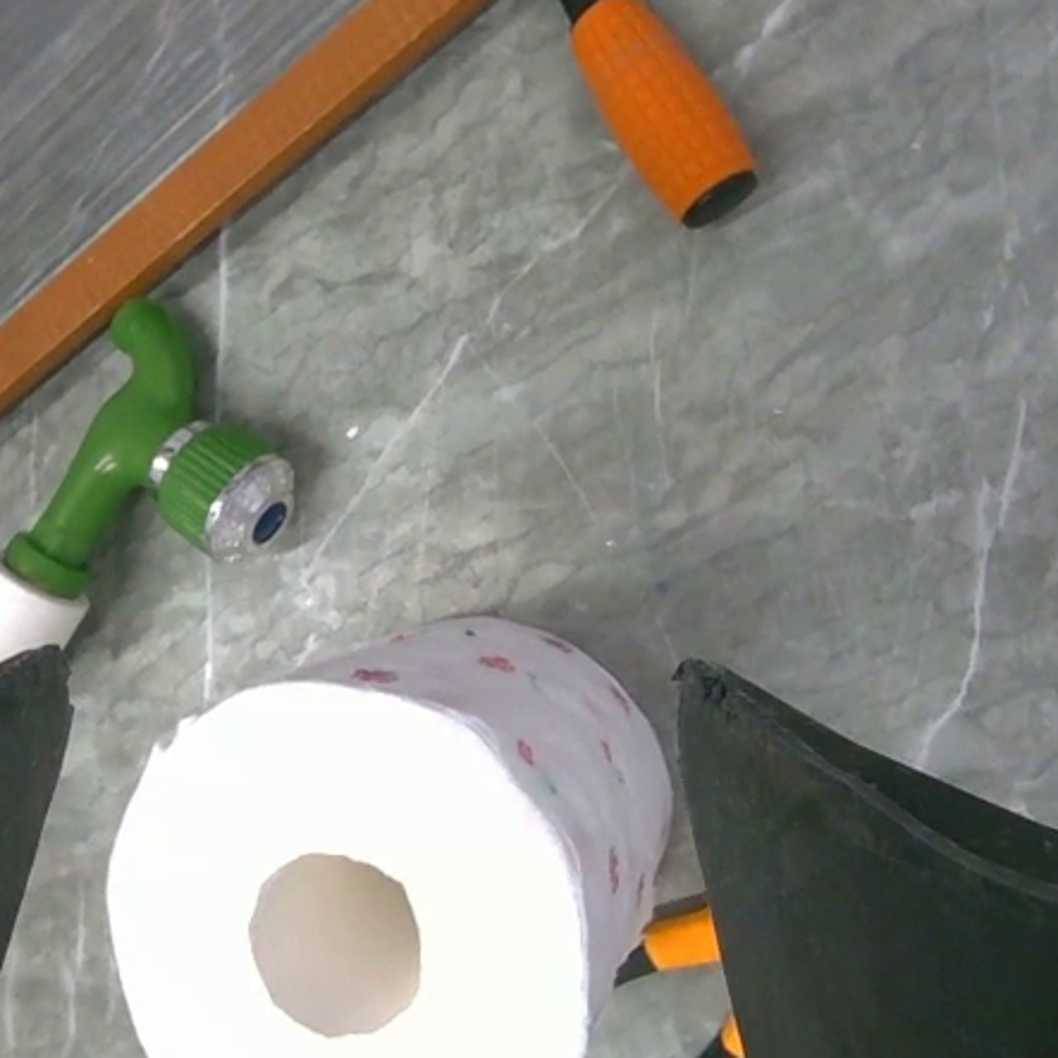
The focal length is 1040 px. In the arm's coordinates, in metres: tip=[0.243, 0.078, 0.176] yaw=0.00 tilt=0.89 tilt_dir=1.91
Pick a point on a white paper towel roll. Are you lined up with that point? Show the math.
White paper towel roll: at (388, 851)
Spot straight below the gripper: (602, 583)
Error right in the image ~ -0.019 m
Error up in the image ~ -0.045 m
Image right, in the arm's axes = (cos(yaw), sin(yaw)) = (cos(0.00), sin(0.00)) = (1.000, 0.000)
Image up, in the arm's axes = (-sin(yaw), cos(yaw)) = (0.000, 1.000)
Move = error right * image right + error up * image up = -0.019 * (1.000, 0.000) + (-0.045) * (0.000, 1.000) = (-0.019, -0.045) m
Goal = tip + move = (0.243, 0.078) + (-0.019, -0.045) = (0.224, 0.033) m
Length of the move = sqrt((-0.019)**2 + (-0.045)**2) = 0.049 m
Lined up (within 0.02 m)? 0.049 >= 0.02, so no
